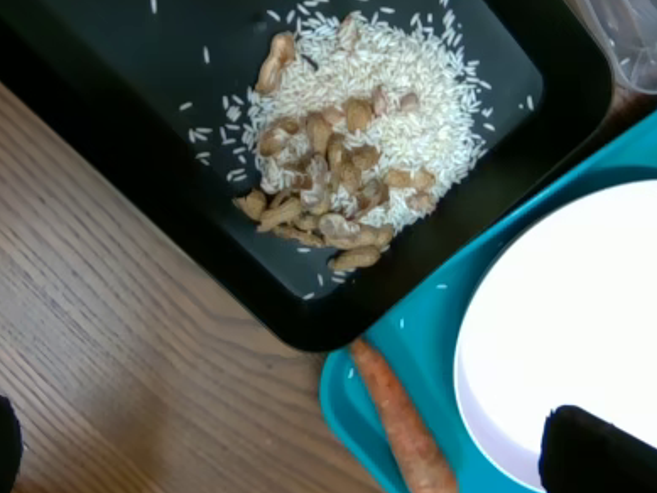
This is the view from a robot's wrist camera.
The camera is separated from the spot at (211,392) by 31 centimetres.
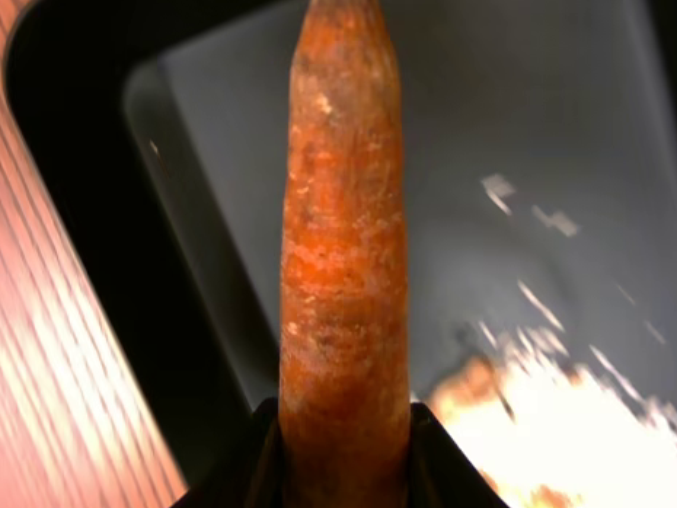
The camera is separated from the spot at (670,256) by 15 centimetres.
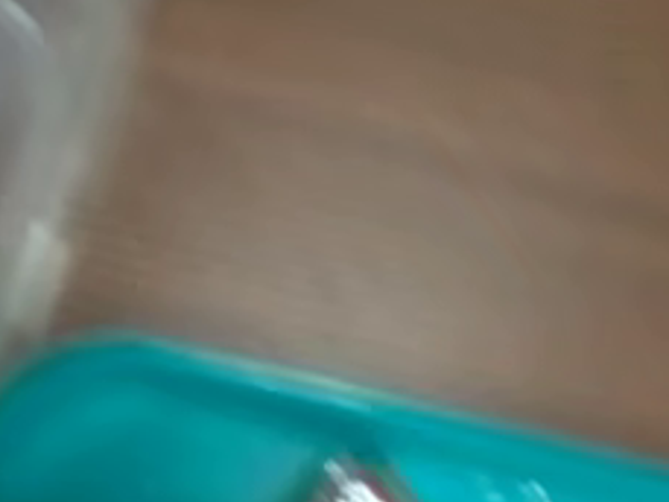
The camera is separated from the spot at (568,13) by 33 centimetres.
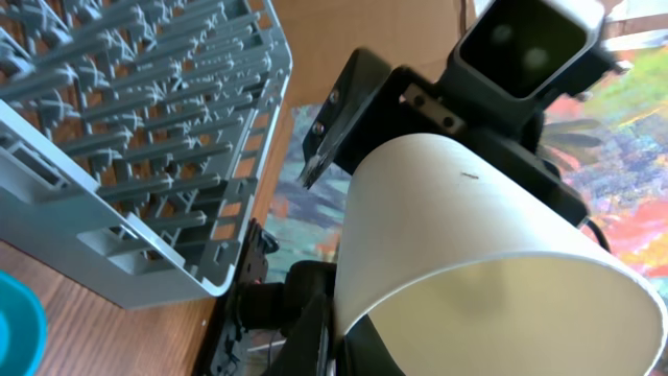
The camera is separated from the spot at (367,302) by 8 centimetres.
